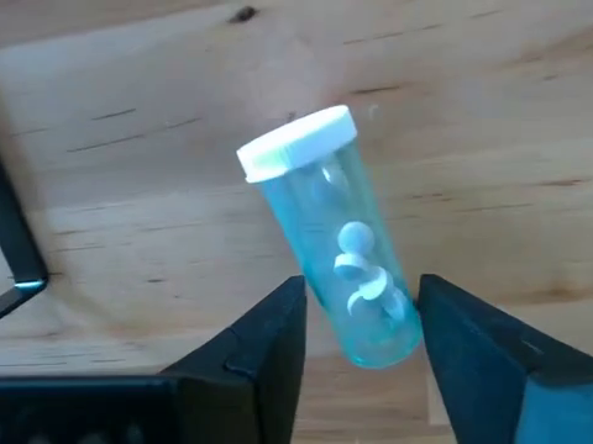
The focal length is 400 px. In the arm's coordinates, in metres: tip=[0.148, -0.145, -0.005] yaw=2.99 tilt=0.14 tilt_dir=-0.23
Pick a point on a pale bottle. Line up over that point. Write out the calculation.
Pale bottle: pixel (336, 241)
Where the gripper would land: (370, 290)
Gap right in the image ≈ -0.008 m
Gap up in the image ≈ 0.019 m
Image right, in the arm's axes = (cos(yaw), sin(yaw)) = (cos(2.99), sin(2.99)) = (-0.989, 0.151)
Image up, in the arm's axes = (-sin(yaw), cos(yaw)) = (-0.151, -0.989)
Move = gap right * image right + gap up * image up = -0.008 * (-0.989, 0.151) + 0.019 * (-0.151, -0.989) = (0.005, -0.020) m
Goal = tip + move = (0.148, -0.145) + (0.005, -0.020) = (0.153, -0.165) m
Length of the move = sqrt(0.005^2 + (-0.020)^2) = 0.021 m
Lined up already (within 0.02 m)? 0.021 >= 0.02, so no
